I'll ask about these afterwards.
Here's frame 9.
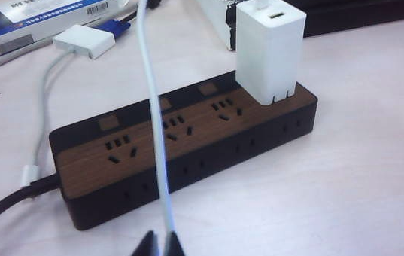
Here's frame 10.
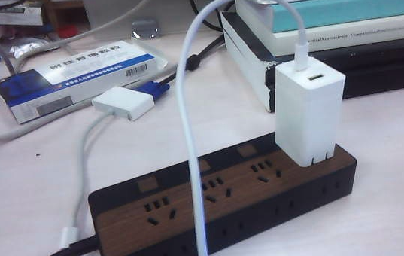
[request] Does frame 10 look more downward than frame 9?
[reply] no
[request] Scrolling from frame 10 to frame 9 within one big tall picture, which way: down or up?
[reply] down
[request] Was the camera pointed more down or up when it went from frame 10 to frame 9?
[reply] down
